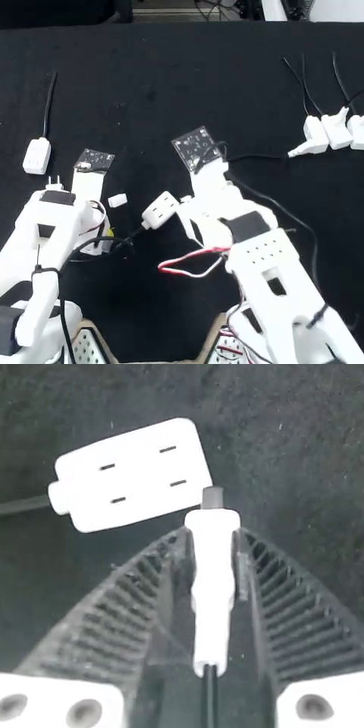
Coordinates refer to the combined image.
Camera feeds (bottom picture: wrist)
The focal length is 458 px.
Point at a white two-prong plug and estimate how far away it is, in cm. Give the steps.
Position in the image: (211, 600)
Endpoints: (212, 487), (212, 665)
Span in the image = 665 - 487 = 178 px
Actual span ≈ 5.0 cm
Depth = focal length · actual span / span in the image = 458 · 5.0 / 178 = 12.9 cm
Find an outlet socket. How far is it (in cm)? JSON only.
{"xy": [127, 489], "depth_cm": 16.1}
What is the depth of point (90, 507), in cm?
16.0
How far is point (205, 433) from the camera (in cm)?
17.7
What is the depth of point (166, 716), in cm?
16.9
